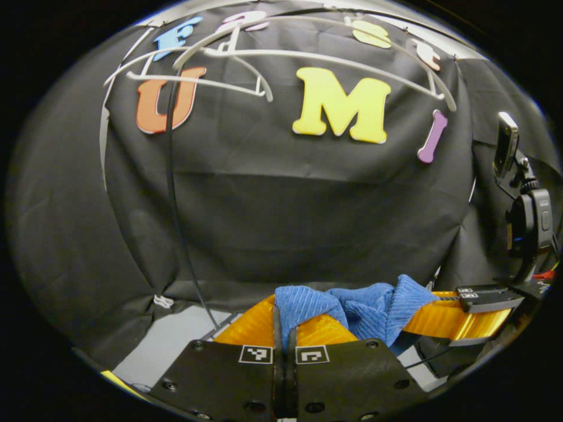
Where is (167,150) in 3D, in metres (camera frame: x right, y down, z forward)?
(-0.285, -0.171, 0.383)

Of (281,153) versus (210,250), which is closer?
(281,153)

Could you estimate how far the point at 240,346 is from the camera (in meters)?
0.06

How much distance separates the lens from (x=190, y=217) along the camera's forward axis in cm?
64.4

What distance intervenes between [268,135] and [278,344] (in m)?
0.59

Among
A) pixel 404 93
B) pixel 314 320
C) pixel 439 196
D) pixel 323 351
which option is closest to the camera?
pixel 323 351

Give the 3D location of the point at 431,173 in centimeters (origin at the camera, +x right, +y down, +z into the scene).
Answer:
(59.8, -17.6, 56.2)

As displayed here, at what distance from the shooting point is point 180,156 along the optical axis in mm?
559

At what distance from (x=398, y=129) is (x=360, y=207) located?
366 mm

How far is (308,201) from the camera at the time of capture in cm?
62.2

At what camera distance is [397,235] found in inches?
27.19

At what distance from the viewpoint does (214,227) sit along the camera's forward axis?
65.9cm

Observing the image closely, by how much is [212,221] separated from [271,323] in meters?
0.61

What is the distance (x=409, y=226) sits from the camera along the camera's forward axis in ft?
2.19

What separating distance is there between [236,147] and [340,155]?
33.9 centimetres

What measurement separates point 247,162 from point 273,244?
0.35 meters

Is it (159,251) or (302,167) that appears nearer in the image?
(302,167)

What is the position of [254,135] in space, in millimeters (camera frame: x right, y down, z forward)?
(-86, -272, 549)

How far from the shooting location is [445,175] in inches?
21.21

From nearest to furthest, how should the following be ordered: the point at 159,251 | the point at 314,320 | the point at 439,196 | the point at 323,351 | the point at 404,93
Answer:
the point at 323,351 < the point at 314,320 < the point at 404,93 < the point at 439,196 < the point at 159,251

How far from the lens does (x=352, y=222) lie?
0.67 m

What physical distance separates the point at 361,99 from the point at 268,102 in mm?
309

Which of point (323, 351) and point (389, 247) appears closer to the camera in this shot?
point (323, 351)
